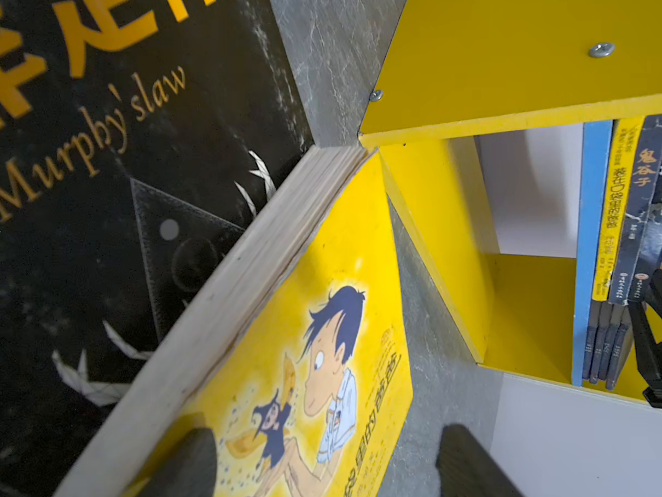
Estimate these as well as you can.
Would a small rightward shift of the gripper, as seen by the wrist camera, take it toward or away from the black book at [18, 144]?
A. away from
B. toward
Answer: A
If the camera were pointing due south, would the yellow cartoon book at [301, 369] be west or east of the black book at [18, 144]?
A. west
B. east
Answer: A
